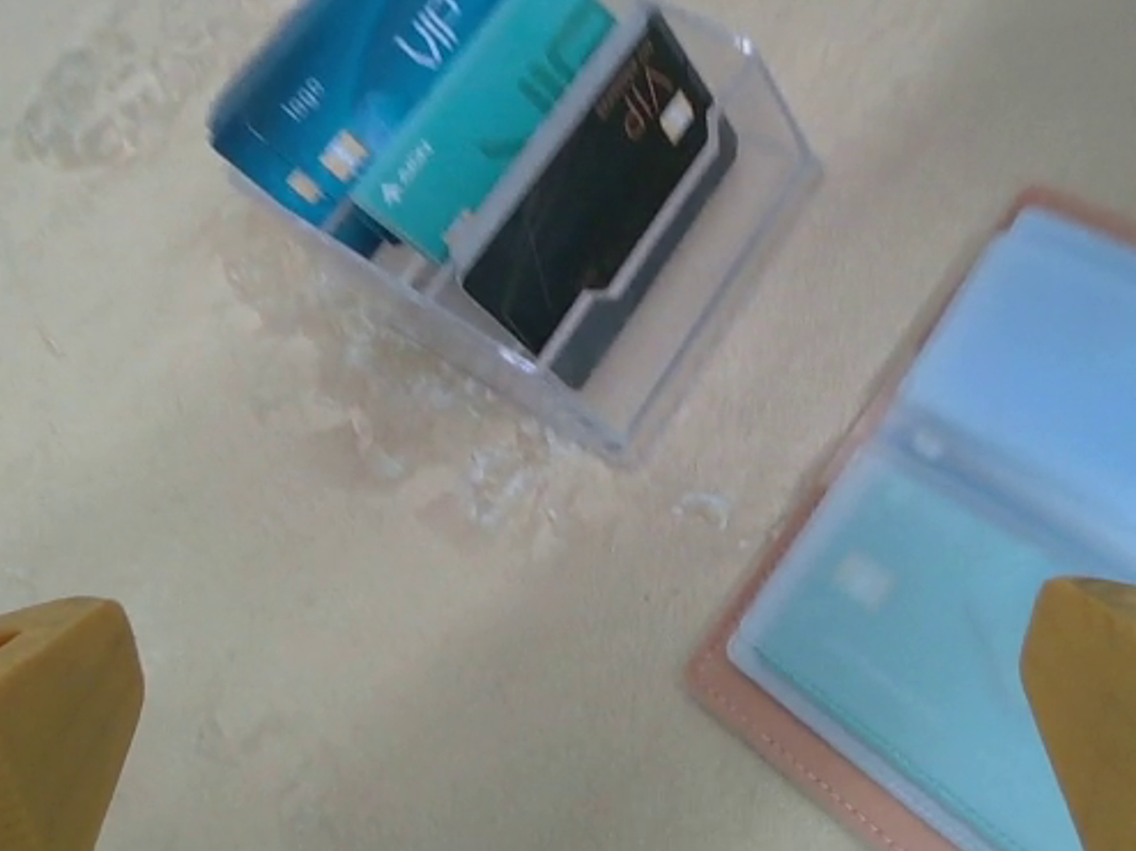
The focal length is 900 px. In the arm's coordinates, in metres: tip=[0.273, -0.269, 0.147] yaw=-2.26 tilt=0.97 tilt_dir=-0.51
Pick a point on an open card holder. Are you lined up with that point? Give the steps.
Open card holder: pixel (1033, 511)
Going straight down, the gripper lands at: (714, 708)
Gap right in the picture: about 0.076 m
Gap up in the picture: about 0.039 m
Picture right, in the arm's axes = (cos(yaw), sin(yaw)) = (cos(-2.26), sin(-2.26)) = (-0.636, -0.772)
Picture up, in the arm's axes = (-sin(yaw), cos(yaw)) = (0.772, -0.636)
Move = gap right * picture right + gap up * picture up = 0.076 * (-0.636, -0.772) + 0.039 * (0.772, -0.636) = (-0.018, -0.083) m
New position = tip + move = (0.273, -0.269) + (-0.018, -0.083) = (0.255, -0.352) m
Distance to move = sqrt((-0.018)^2 + (-0.083)^2) = 0.085 m
Lined up (within 0.02 m)? 0.085 >= 0.02, so no
